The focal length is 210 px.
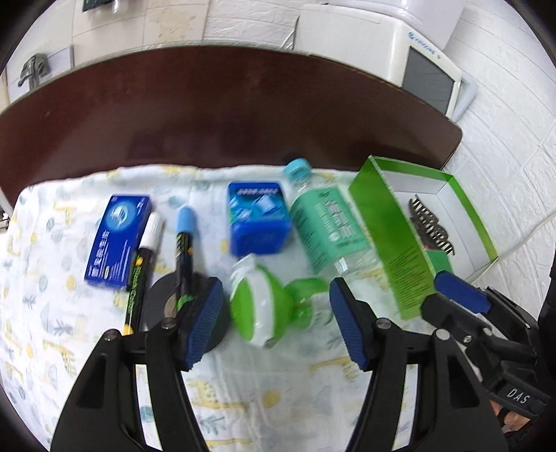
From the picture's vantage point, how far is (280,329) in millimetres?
133

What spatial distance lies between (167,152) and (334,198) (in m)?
0.189

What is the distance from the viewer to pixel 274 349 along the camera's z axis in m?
0.168

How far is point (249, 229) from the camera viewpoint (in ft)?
0.570

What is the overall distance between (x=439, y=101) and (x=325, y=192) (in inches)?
12.86

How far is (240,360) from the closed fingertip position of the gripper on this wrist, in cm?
8.9

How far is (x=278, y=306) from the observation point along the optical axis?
13.4 centimetres

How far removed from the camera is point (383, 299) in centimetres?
22.0

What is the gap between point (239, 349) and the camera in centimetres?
16.0

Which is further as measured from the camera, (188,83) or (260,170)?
(260,170)

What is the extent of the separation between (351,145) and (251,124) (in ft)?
0.450

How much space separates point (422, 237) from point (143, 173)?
1.306ft

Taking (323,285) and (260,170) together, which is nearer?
(323,285)

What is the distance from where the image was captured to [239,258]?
21.0 centimetres

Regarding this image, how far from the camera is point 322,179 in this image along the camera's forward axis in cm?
29.0

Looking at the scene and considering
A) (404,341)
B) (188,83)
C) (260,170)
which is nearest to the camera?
(404,341)

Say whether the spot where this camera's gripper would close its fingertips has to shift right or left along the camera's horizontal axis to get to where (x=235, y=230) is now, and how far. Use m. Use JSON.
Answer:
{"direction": "left", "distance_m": 0.035}

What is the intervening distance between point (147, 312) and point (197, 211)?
124 millimetres

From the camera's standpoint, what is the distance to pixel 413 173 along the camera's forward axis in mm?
304

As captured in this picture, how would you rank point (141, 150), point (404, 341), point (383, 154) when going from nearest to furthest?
point (404, 341)
point (141, 150)
point (383, 154)

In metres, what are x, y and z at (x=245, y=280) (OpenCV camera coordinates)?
(-0.024, 0.039, 0.151)

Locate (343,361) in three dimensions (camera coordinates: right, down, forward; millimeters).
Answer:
(63, 131, 171)

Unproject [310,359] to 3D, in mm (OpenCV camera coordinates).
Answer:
(30, 122, 168)

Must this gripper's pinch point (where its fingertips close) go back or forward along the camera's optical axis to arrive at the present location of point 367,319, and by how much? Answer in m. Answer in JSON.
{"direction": "back", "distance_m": 0.054}

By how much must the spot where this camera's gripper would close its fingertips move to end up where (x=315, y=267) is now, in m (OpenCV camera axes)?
(0.037, 0.005, 0.075)

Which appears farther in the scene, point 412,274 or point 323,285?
point 412,274

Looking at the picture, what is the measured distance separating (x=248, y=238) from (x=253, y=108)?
0.426 feet
